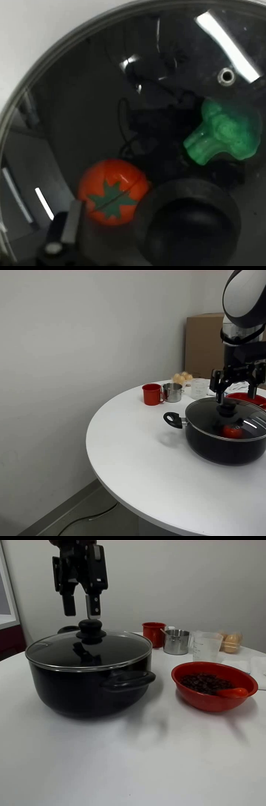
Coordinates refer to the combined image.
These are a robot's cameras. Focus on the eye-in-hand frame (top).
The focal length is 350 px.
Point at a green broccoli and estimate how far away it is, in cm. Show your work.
Location: (225, 134)
Opposite edges: (194, 130), (260, 139)
Span in the image = sqrt((260 - 194)^2 + (139 - 130)^2) = 67 px
True span ≈ 5.0 cm
Depth = focal length * true span / span in the image = 350 * 5.0 / 67 = 26.1 cm
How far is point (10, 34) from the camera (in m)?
0.298
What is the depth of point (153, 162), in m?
0.317
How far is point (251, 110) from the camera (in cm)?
27.0
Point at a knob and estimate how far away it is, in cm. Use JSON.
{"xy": [189, 239], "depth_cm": 17.2}
